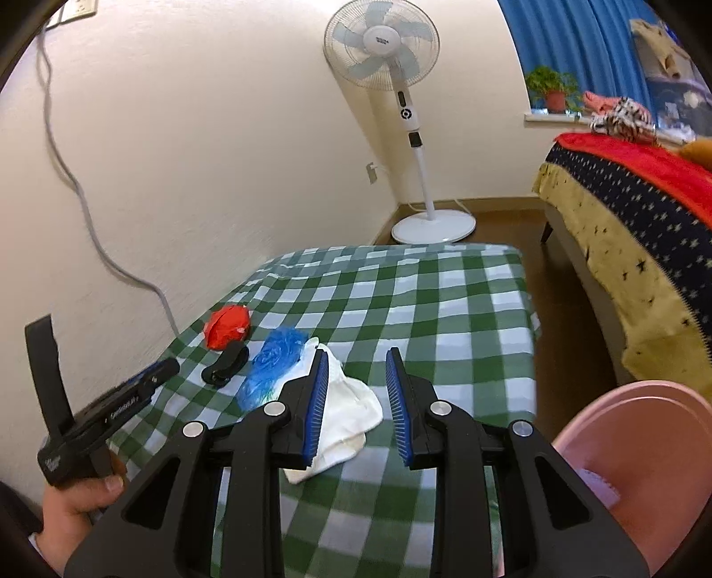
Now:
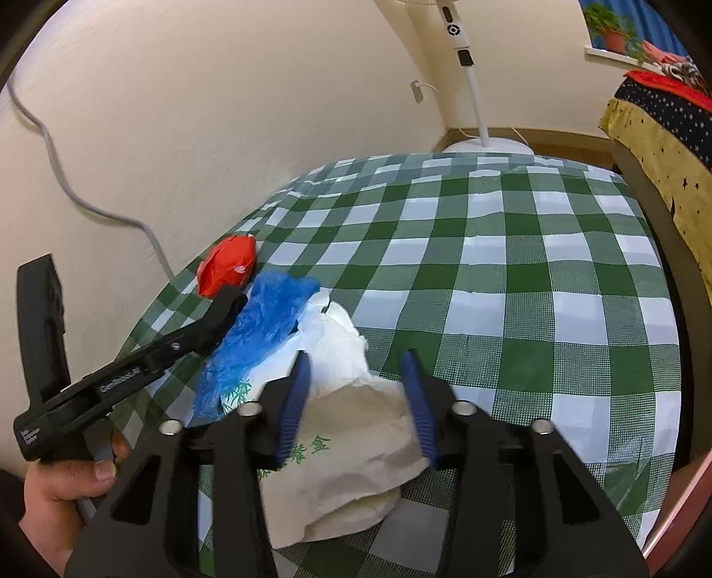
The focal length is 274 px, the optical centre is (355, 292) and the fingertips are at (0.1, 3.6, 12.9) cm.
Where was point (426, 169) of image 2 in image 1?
[369, 259]
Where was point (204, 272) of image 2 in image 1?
[211, 330]
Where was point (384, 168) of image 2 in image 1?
[339, 258]
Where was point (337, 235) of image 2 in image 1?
[307, 308]
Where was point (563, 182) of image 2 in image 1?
[462, 262]
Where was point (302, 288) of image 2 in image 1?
[301, 335]
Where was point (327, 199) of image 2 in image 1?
[299, 281]
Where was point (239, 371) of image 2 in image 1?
[269, 382]
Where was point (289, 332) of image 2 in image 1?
[296, 360]
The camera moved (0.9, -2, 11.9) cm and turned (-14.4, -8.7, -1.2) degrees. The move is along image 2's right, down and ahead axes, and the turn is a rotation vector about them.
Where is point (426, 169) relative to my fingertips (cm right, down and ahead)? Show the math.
In image 1: (369, 259)
Lens distortion: too large to triangulate
Depth by eye ≈ 26.2 cm
Right of the camera ≈ 7.5 cm
Down from the camera ≈ -13.0 cm
From the fingertips = (right, down, depth) − fingertips = (7.5, -13.0, 26.2) − (0.1, 3.6, 12.9) = (7.4, -16.6, 13.3) cm
Would the fingertips close on that exact spot? no
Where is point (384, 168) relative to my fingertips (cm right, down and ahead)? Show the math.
In image 1: (339, 258)
Lens distortion: too large to triangulate
Depth by eye ≈ 29.6 cm
Right of the camera ≈ 3.3 cm
Down from the camera ≈ -14.4 cm
From the fingertips = (right, down, depth) − fingertips = (3.3, -14.4, 29.6) − (0.1, 3.6, 12.9) = (3.2, -18.0, 16.7) cm
Would the fingertips close on that exact spot? no
